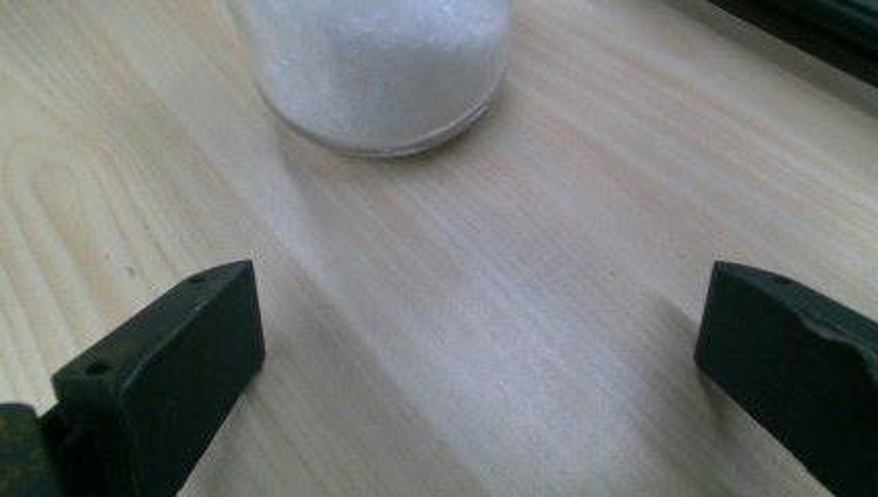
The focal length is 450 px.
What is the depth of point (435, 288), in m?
0.144
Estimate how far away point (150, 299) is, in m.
0.141
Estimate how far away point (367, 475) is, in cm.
11.9
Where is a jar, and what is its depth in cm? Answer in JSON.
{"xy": [379, 71], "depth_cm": 12.7}
